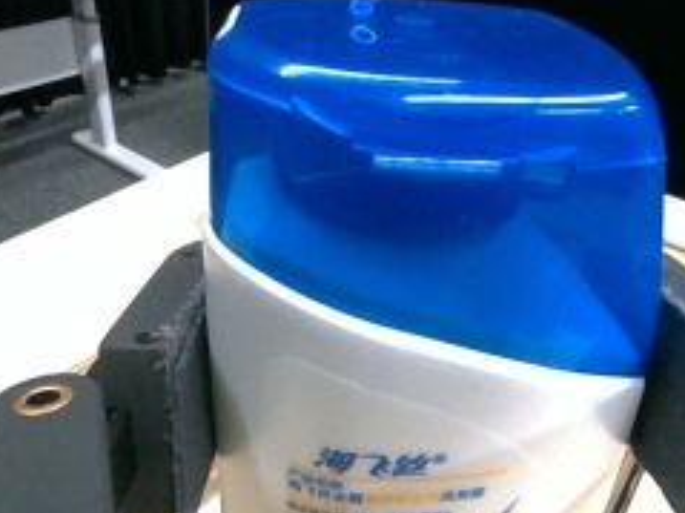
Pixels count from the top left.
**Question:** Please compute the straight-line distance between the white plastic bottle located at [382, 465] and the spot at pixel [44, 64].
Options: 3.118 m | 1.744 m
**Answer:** 1.744 m

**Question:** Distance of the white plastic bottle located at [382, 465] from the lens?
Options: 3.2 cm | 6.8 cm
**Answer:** 6.8 cm

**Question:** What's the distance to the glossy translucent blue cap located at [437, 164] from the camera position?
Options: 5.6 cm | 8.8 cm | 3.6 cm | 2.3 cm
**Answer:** 5.6 cm

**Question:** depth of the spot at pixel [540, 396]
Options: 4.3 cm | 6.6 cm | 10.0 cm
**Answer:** 6.6 cm

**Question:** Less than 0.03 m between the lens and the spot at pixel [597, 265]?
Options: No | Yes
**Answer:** No

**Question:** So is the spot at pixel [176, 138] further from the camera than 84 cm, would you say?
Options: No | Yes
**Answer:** Yes

